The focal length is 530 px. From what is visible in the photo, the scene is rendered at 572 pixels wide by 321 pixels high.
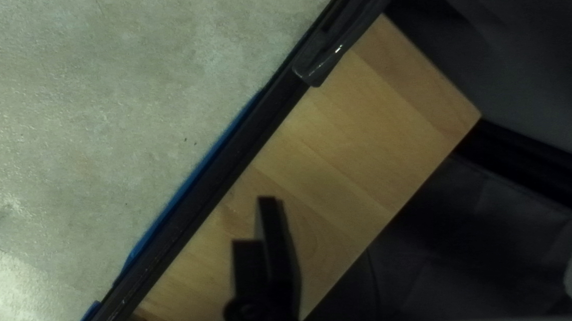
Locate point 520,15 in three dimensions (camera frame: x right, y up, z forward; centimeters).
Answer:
(13.0, 8.1, 32.8)

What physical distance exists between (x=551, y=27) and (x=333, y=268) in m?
0.23

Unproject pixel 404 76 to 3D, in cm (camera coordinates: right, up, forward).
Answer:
(8.4, 6.0, 40.7)

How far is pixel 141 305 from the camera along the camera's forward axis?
0.39 metres

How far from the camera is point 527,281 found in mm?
1325

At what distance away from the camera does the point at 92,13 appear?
320mm

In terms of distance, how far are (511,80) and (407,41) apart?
0.240 feet

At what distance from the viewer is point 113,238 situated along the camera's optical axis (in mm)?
367

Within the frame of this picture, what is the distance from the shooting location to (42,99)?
1.065 ft

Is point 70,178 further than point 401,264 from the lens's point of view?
No

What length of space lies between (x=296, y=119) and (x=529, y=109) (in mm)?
158

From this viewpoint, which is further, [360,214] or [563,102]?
[360,214]

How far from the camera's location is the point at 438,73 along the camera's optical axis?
415mm

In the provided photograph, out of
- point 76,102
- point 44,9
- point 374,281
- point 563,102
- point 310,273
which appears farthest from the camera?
point 374,281

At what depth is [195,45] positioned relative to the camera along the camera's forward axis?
347mm

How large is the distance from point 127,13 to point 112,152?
9.1 cm

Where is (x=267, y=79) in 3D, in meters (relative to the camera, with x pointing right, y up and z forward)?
(-0.013, 0.055, 0.370)

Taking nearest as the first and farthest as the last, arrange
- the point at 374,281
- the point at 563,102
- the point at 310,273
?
the point at 563,102 < the point at 310,273 < the point at 374,281

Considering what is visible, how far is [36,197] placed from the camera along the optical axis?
1.118 feet

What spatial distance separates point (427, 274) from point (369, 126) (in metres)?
1.03

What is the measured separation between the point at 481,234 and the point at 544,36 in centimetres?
108.4

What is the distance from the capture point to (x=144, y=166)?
1.179ft

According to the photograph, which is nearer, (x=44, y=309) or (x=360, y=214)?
(x=44, y=309)
